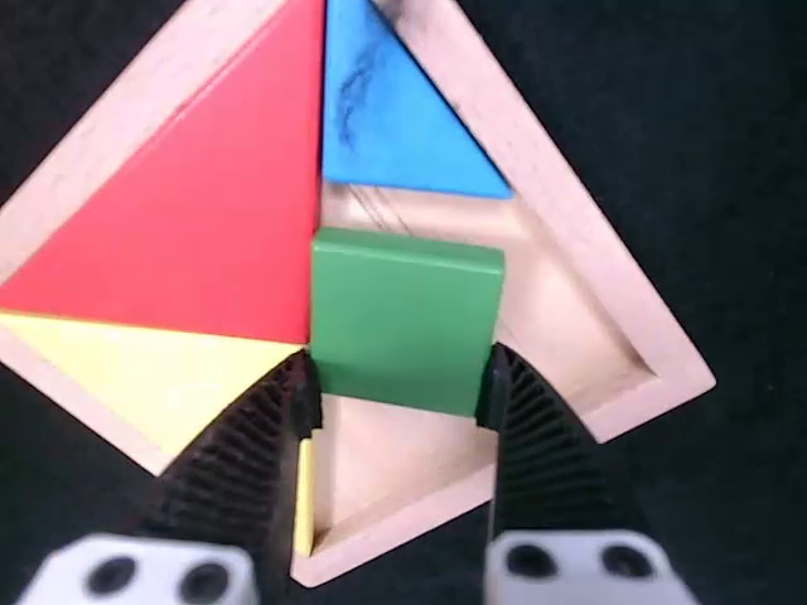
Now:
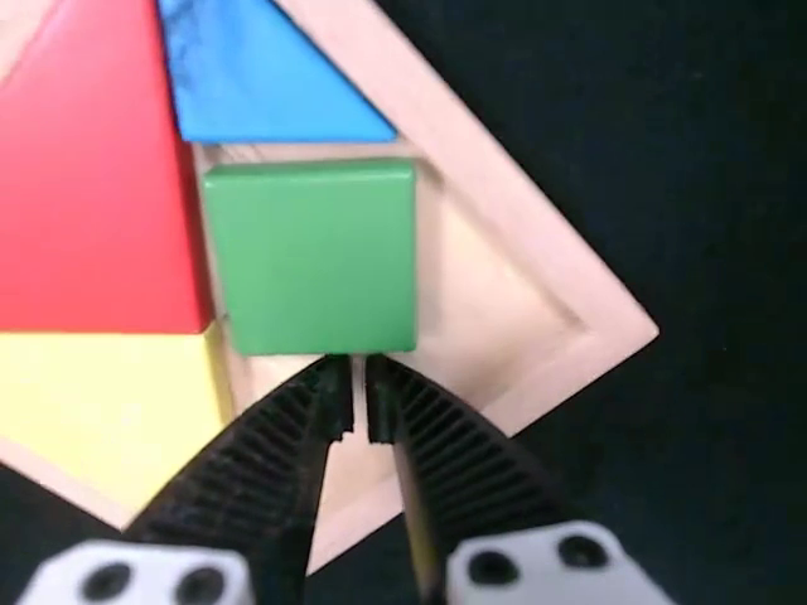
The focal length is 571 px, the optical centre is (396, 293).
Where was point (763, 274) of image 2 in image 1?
[799, 326]
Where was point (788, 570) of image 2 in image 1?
[786, 581]
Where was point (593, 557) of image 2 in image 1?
on the gripper
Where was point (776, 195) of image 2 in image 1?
out of view
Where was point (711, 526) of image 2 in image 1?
[724, 539]
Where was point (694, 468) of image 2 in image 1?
[716, 488]
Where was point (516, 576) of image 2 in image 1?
on the gripper
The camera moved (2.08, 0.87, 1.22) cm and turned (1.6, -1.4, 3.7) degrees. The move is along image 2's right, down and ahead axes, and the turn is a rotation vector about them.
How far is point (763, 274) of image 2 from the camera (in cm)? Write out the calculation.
In image 1: (799, 326)
Lens distortion: small
Corrected for the turn = (799, 326) rotated by (-1.6, 1.4, -3.7) degrees = (823, 316)
Shift in x = 823 - 763 = 60 px
Pixels from centre = 823 - 396 = 427 px
Depth = (focal length · move right - pixels from centre · move ahead) / shift = (571 · 2.08 - 427 · 1.22) / 60 = (1187.68 - 520.94) / 60 = 666.74 / 60 = 11.1 cm
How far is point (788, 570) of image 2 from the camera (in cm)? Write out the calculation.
In image 1: (786, 581)
Lens distortion: small
Corrected for the turn = (786, 581) rotated by (-1.6, 1.4, -3.7) degrees = (832, 579)
Shift in x = 832 - 788 = 44 px
Pixels from centre = 832 - 396 = 436 px
Depth = (focal length · move right - pixels from centre · move ahead) / shift = (571 · 2.08 - 436 · 1.22) / 44 = (1187.68 - 531.92) / 44 = 655.76 / 44 = 14.9 cm
